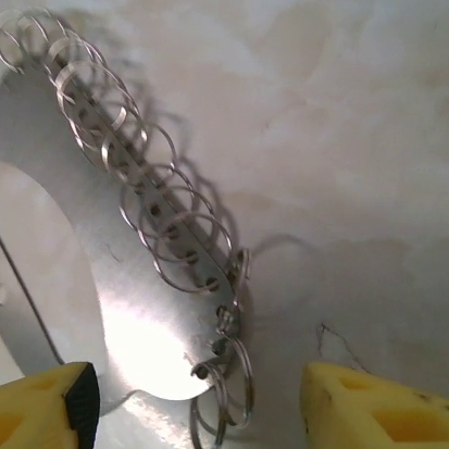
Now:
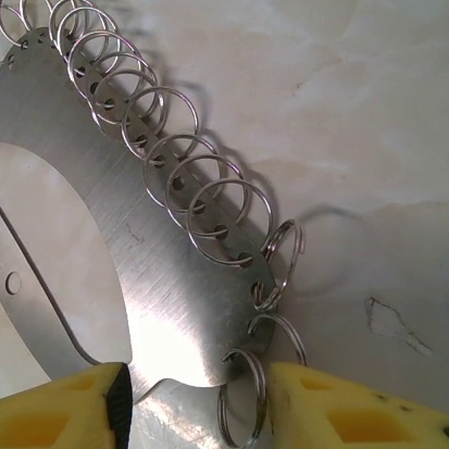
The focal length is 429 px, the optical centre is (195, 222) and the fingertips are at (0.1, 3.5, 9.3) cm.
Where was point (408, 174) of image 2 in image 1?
[359, 213]
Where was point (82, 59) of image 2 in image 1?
[72, 85]
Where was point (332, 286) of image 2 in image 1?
[287, 312]
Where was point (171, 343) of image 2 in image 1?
[143, 357]
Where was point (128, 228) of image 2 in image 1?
[109, 249]
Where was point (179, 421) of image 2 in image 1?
[148, 431]
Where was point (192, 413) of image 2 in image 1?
[160, 424]
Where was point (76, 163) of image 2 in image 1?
[63, 185]
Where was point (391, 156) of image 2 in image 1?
[346, 195]
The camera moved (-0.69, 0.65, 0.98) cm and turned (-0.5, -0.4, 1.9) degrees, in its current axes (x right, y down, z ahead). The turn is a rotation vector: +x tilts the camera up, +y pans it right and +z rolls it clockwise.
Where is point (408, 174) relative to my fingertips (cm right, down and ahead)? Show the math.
In image 1: (359, 213)
Lens distortion: small
Without the rotation = (359, 213) rotated by (0.5, 0.4, -1.9) degrees = (362, 204)
Parallax in x = 362 - 408 = -46 px
Pixels from centre = 362 - 195 = 167 px
Depth = (focal length · move right - pixels from centre · move ahead) / parallax = (429 · (-0.69) - 167 · 0.98) / (-46) = (-296.01 - 163.66) / (-46) = -459.67 / (-46) = 10.0 cm
Right of the camera = (x - centre x) · depth / focal length = (408 - 195) · 10.0 / 429 = 5.0 cm
Down from the camera = (y - centre y) · depth / focal length = (174 - 222) · 10.0 / 429 = -1.1 cm
Offset = (right, down, depth) - fingertips = (5.0, -1.1, 10.0) - (0.1, 3.5, 9.3) = (4.9, -4.6, 0.7) cm
Between the fingers? no
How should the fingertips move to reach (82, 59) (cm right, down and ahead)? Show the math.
In image 1: (72, 85)
Lens distortion: small
Without the rotation = (72, 85) rotated by (0.5, 0.4, -1.9) degrees = (70, 85)
Parallax in y = 85 - 59 = 26 px
Pixels from centre = 85 - 222 = -137 px
Depth = (focal length · move down - pixels from centre · move ahead) / parallax = (429 · 0.65 - (-137) · 0.98) / 26 = (278.85 - (-134.26)) / 26 = 413.11 / 26 = 15.9 cm
Right of the camera = (x - centre x) · depth / focal length = (82 - 195) · 15.9 / 429 = -4.2 cm
Down from the camera = (y - centre y) · depth / focal length = (59 - 222) · 15.9 / 429 = -6.0 cm
Offset = (right, down, depth) - fingertips = (-4.2, -6.0, 15.9) - (0.1, 3.5, 9.3) = (-4.3, -9.5, 6.6) cm
Between the fingers? no
